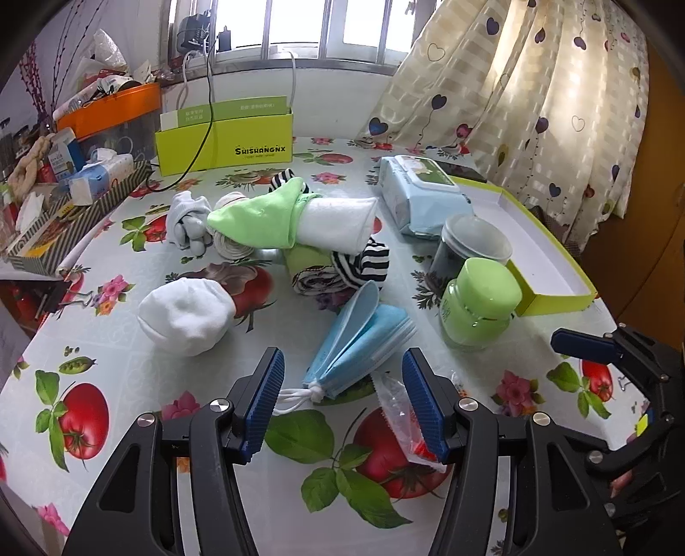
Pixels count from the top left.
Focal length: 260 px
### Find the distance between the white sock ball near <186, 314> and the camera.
14.4 cm

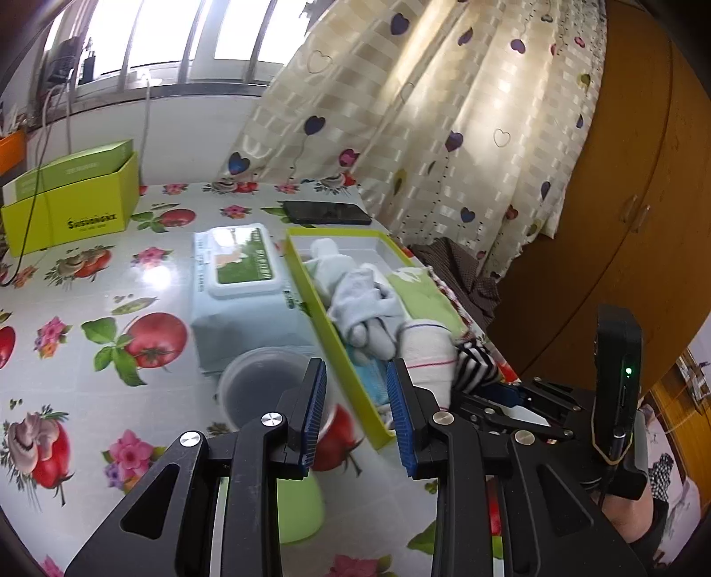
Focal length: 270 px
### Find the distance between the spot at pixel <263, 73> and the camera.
39.2 cm

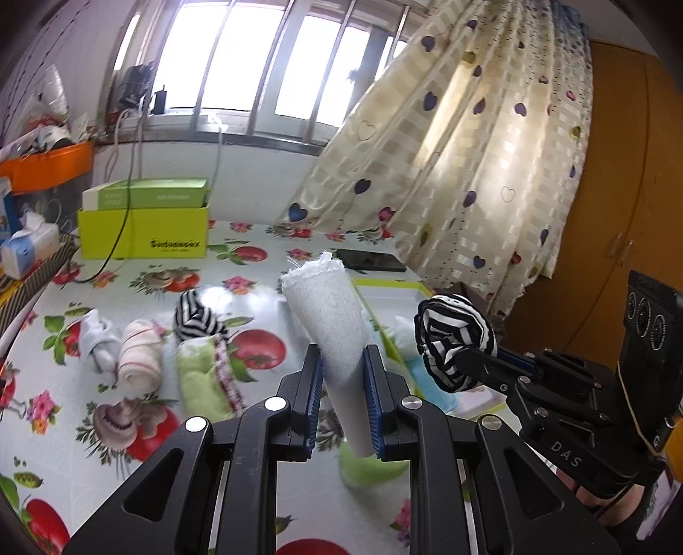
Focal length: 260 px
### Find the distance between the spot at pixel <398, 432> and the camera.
7.0 cm

